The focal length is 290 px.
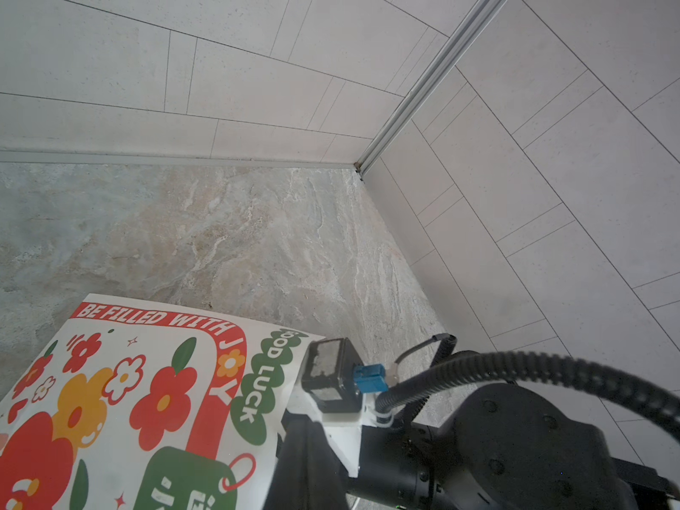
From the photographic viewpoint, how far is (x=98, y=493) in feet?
0.445

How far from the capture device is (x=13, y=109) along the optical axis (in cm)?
34.5

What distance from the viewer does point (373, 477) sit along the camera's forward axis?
0.647 ft

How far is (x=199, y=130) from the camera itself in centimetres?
52.8

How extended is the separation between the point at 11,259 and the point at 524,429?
0.530m

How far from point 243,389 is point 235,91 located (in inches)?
20.14

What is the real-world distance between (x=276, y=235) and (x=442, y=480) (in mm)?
463

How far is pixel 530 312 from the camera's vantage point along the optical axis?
0.666m

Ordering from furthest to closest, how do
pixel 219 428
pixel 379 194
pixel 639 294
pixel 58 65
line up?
pixel 379 194, pixel 639 294, pixel 58 65, pixel 219 428

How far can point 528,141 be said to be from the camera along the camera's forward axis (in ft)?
2.080

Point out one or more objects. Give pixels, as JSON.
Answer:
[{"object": "black cable conduit", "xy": [548, 371]}]

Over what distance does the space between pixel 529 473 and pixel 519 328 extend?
24.52 inches

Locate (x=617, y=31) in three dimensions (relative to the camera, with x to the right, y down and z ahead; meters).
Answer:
(0.436, -0.332, 0.542)

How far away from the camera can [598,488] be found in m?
0.138

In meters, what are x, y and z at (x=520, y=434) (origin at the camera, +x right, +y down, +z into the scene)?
(0.090, 0.085, 0.151)

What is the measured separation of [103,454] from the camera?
14.4 cm

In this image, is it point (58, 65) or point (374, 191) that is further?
point (374, 191)

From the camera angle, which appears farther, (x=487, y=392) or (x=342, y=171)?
(x=342, y=171)
